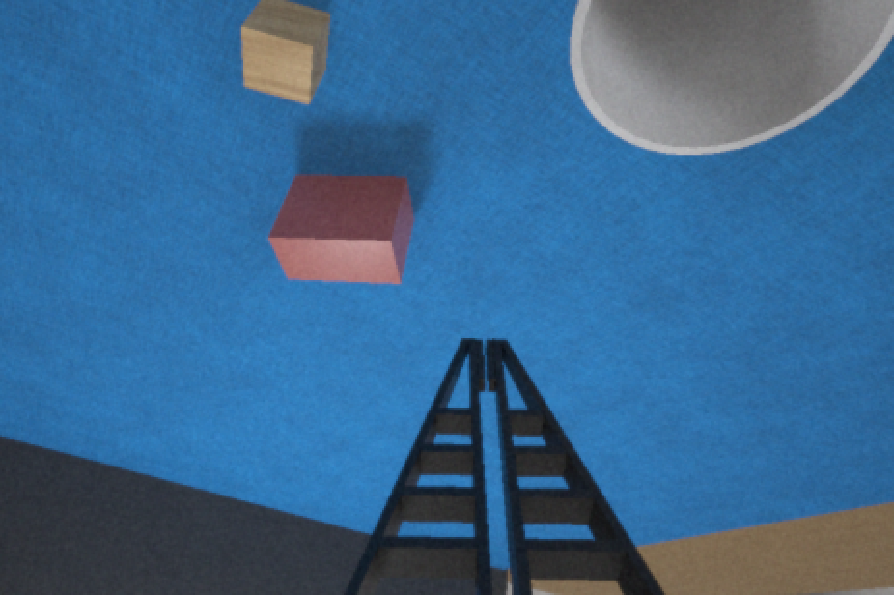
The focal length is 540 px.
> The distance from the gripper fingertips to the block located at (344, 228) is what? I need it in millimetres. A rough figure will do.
169 mm
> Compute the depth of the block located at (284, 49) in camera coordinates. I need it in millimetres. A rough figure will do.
230 mm
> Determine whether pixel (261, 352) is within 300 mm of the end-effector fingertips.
nope
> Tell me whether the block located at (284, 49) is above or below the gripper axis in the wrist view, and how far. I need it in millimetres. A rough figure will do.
50 mm up
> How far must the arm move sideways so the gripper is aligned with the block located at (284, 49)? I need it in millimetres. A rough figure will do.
80 mm to the left
